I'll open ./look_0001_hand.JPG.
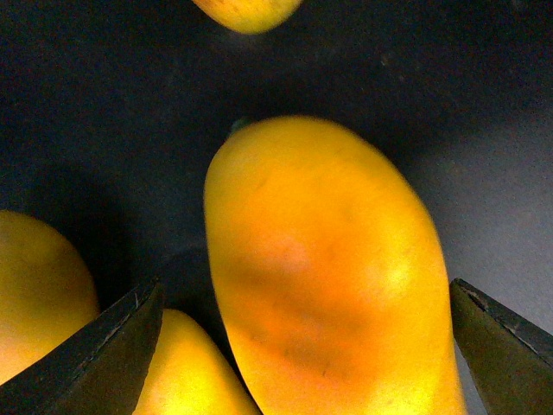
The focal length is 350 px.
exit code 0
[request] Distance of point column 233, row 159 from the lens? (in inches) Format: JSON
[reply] {"answer_in": 3.4}
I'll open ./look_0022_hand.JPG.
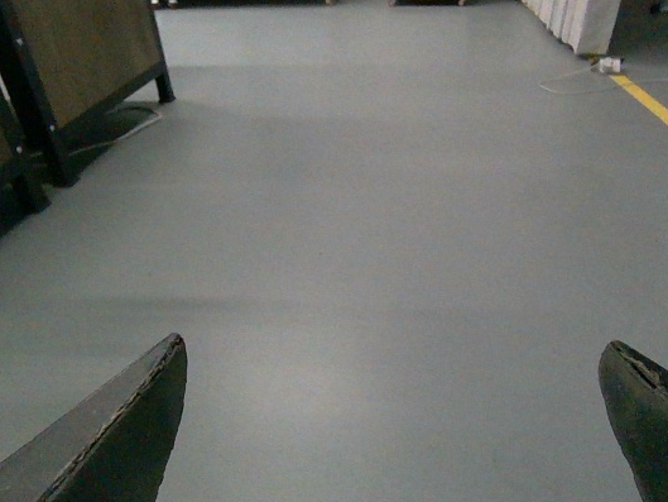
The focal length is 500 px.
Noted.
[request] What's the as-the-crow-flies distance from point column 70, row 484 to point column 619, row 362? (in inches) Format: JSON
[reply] {"answer_in": 3.6}
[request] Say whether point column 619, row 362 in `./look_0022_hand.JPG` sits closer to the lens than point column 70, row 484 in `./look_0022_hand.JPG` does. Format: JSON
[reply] {"answer": false}
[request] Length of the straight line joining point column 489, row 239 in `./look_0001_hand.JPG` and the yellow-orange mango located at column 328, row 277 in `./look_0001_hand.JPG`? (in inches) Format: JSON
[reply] {"answer_in": 3.1}
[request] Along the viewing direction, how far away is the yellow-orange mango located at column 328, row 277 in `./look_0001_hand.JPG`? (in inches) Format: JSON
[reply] {"answer_in": 2.9}
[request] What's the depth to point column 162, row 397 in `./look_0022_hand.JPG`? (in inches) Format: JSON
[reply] {"answer_in": 3.4}
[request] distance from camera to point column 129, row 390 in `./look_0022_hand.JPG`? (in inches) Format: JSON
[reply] {"answer_in": 3.2}
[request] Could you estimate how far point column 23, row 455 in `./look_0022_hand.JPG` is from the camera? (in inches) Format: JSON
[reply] {"answer_in": 2.6}
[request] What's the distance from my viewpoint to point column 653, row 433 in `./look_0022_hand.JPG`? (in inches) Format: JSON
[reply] {"answer_in": 3.2}
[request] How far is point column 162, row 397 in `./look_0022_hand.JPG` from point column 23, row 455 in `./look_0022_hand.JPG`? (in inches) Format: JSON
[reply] {"answer_in": 0.9}
